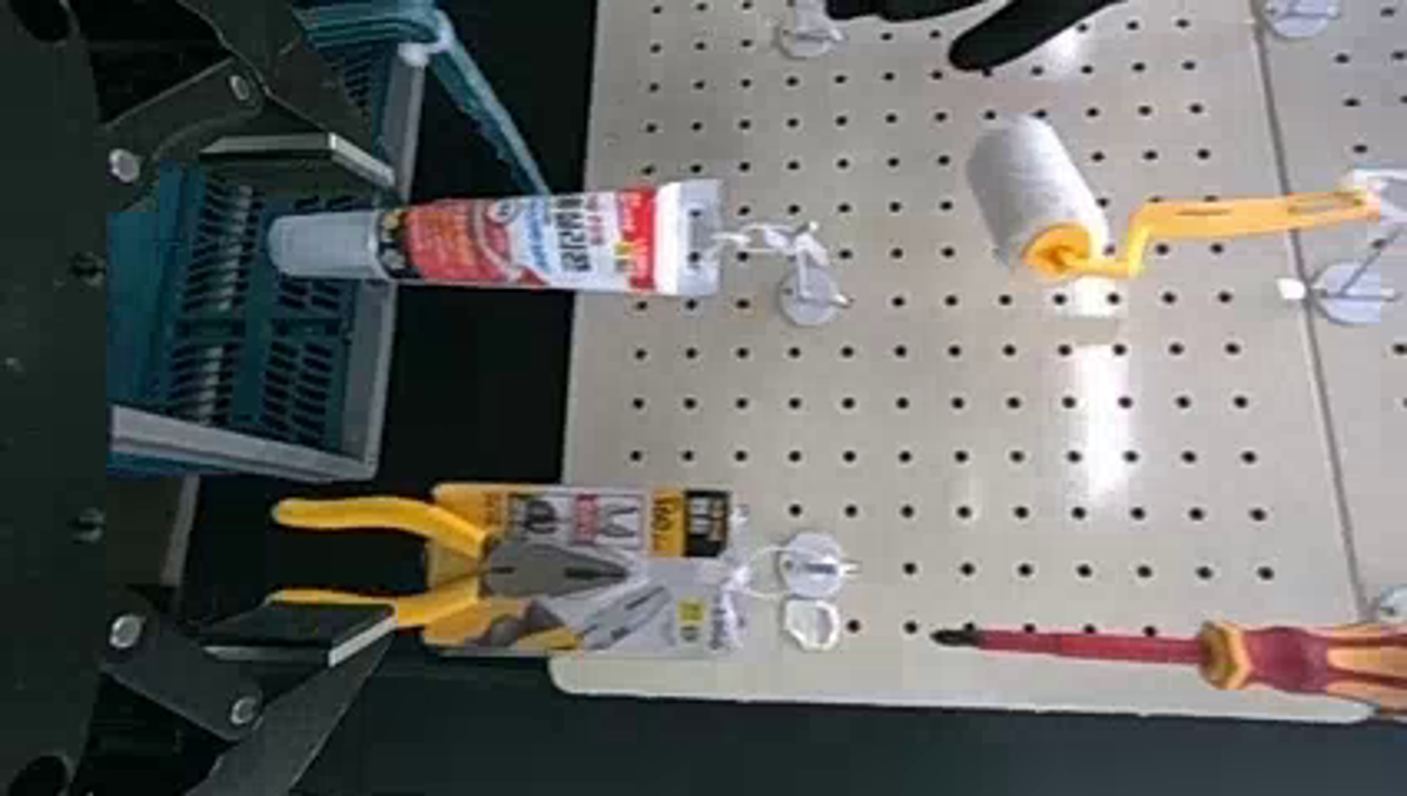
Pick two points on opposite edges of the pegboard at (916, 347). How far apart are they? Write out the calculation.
Real span ≈ 39.6 cm
Opposite edges: (577, 336), (1313, 362)
Span in the image = √((1313 − 577)² + (362 − 336)²) = 736 px
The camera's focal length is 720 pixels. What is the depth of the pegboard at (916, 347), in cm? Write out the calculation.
Distance = focal length × real span / span in the image = 720 × 39.6 / 736 = 38.7 cm
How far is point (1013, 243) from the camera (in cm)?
29.5
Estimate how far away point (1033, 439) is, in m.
0.379
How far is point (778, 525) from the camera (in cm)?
38.2
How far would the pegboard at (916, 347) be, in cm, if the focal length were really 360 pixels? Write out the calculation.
Distance = focal length × real span / span in the image = 360 × 39.6 / 736 = 19.4 cm
